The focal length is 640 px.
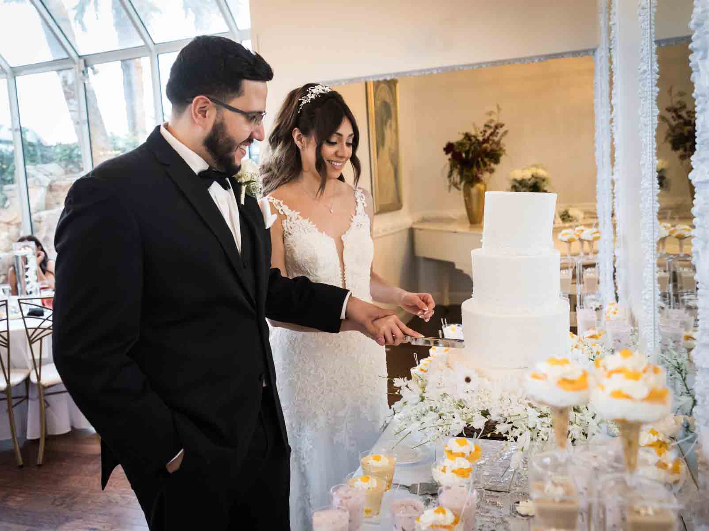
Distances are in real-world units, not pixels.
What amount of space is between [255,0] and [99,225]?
12.9 feet

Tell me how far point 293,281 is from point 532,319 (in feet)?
2.92

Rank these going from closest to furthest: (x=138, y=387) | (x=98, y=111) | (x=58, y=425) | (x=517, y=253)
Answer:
(x=138, y=387) < (x=517, y=253) < (x=58, y=425) < (x=98, y=111)

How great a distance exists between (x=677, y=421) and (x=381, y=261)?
3.45 metres

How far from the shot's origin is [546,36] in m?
4.04

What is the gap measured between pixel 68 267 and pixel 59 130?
6599 mm

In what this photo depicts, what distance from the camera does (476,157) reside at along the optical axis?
4.59m

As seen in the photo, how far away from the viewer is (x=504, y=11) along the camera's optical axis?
4.12 m

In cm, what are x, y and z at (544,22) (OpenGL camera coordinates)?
(120, 154, -403)

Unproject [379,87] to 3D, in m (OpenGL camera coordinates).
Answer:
(0.19, 1.32, -4.70)

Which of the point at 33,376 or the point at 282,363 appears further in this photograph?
the point at 33,376

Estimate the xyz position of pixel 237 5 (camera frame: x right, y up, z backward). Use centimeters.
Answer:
(-114, 254, -621)

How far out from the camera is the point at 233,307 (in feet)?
5.19

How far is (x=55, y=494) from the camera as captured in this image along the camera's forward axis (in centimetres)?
378

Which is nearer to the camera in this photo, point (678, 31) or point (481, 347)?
point (678, 31)

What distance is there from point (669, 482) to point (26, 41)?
7.58m

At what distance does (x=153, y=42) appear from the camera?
665 cm

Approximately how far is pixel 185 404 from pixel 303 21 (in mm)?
3817

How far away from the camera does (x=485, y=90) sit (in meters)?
4.49

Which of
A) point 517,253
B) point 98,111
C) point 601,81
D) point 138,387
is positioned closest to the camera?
point 138,387

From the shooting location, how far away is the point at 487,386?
167 centimetres

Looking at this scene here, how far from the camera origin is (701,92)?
113cm

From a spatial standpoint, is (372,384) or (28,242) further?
(28,242)
